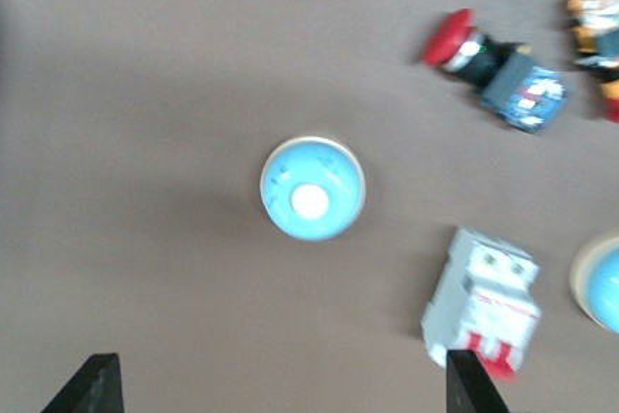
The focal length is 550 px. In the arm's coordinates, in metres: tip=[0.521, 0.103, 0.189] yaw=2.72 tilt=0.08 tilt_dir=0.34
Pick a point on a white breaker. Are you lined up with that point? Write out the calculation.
White breaker: at (481, 297)
Going straight down, the gripper lands at: (313, 220)
Error right in the picture ≈ 0.090 m
Error up in the picture ≈ -0.037 m
Picture right, in the arm's axes = (cos(yaw), sin(yaw)) = (cos(2.72), sin(2.72)) = (-0.912, 0.409)
Picture up, in the arm's axes = (-sin(yaw), cos(yaw)) = (-0.409, -0.912)
Move = error right × picture right + error up × picture up = 0.090 × (-0.912, 0.409) + (-0.037) × (-0.409, -0.912) = (-0.067, 0.071) m
Target = tip + move = (0.521, 0.103) + (-0.067, 0.071) = (0.454, 0.174) m
Length of the move = √((-0.067)² + 0.071²) = 0.098 m
Lined up (within 0.02 m)? 0.098 ≥ 0.02, so no
